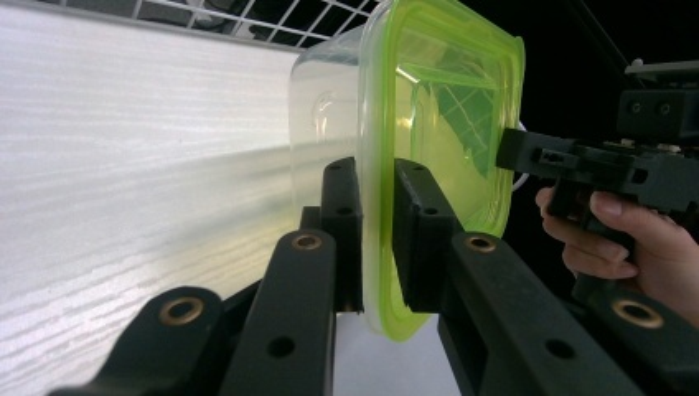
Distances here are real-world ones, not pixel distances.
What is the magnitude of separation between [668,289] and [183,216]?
1.220ft

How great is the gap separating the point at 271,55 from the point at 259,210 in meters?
0.168

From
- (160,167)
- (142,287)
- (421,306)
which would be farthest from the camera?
(160,167)

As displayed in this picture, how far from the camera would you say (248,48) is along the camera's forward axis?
36.8cm

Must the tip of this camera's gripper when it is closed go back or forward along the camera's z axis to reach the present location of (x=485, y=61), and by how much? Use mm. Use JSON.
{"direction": "forward", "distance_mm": 92}

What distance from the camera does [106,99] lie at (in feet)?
0.949

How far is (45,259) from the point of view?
9.58 inches

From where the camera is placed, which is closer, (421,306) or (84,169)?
(421,306)

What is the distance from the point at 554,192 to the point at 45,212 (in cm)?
36.4

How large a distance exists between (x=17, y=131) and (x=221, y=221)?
0.526 feet

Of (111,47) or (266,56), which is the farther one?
(266,56)

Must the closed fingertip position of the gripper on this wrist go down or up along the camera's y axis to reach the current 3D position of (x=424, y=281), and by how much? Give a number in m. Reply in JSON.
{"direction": "down", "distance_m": 0.025}

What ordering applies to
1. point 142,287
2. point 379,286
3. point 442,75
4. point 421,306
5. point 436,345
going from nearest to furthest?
point 421,306
point 379,286
point 442,75
point 142,287
point 436,345

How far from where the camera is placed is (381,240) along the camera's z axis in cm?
11.4

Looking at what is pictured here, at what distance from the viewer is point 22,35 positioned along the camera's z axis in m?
0.258

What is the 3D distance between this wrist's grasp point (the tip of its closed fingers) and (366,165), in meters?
0.006

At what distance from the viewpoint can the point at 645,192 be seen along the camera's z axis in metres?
0.204

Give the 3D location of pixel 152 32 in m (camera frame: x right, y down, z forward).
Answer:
(-0.174, -0.147, 0.313)

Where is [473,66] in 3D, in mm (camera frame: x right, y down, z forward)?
(69, -73, 198)

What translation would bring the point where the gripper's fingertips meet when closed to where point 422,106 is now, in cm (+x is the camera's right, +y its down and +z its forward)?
(3.5, -4.5, 8.7)

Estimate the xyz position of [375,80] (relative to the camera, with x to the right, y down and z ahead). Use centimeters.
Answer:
(0.7, -3.5, 10.5)

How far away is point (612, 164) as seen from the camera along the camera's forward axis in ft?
0.669

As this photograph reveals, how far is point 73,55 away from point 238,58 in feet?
0.448

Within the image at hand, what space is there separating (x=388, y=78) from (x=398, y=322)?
8.6 centimetres

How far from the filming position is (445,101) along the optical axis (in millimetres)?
198

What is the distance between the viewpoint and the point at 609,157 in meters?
0.208

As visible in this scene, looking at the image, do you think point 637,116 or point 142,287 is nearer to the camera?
point 637,116
